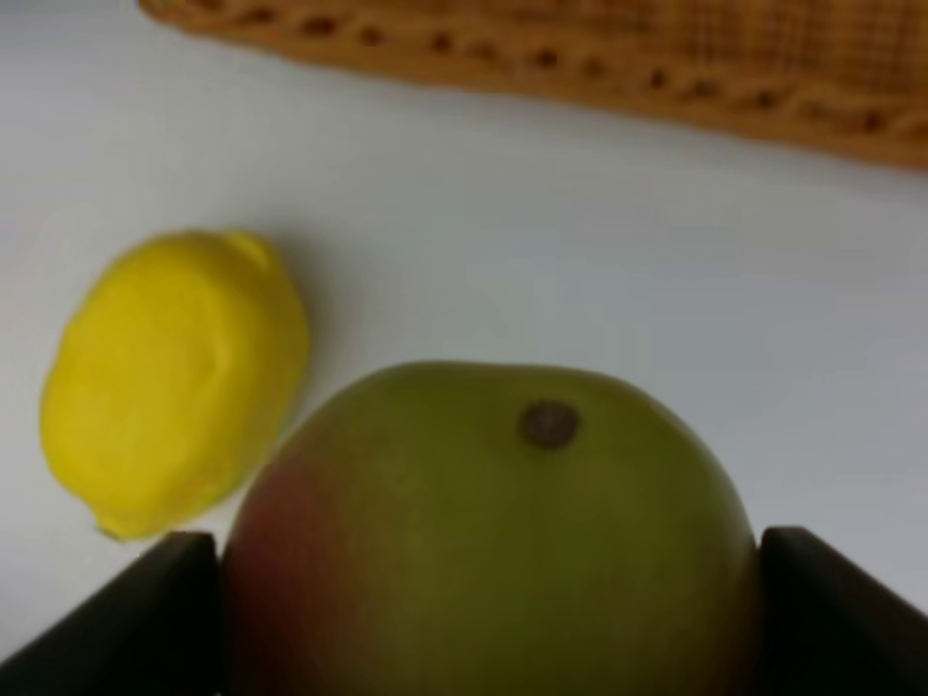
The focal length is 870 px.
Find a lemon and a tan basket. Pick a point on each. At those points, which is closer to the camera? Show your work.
Lemon: pixel (171, 384), depth ≈ 22.1 cm
Tan basket: pixel (806, 58), depth ≈ 25.9 cm
Depths: 22.1 < 25.9
Closer: lemon
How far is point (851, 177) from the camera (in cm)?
27.6
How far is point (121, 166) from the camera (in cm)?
28.3
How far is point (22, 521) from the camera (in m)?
0.284
